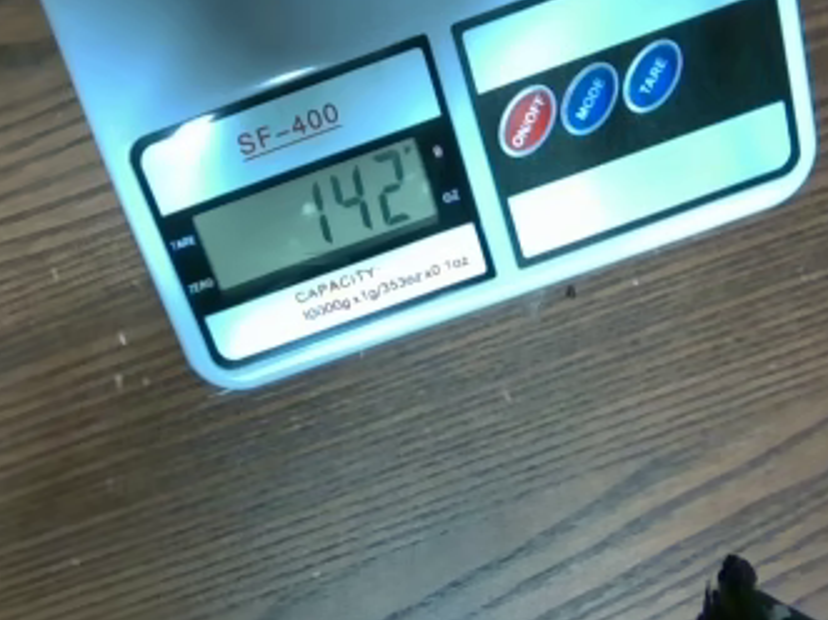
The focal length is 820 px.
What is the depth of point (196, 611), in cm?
21.8
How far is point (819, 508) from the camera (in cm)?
21.6
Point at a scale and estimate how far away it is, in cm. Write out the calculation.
Position in the image: (429, 121)
Edges: (96, 136), (814, 136)
Apparent size = 814 - 96 = 718 px
True size ~ 16.0 cm
Distance = focal length * true size / apparent size = 820 * 16.0 / 718 = 18.3 cm
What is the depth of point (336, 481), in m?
0.21
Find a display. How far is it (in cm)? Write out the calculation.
Position in the image: (356, 201)
Edges: (208, 256), (427, 177)
Apparent size = sqrt((427 - 208)**2 + (256 - 177)**2) = 233 px
True size ~ 5.2 cm
Distance = focal length * true size / apparent size = 820 * 5.2 / 233 = 18.3 cm
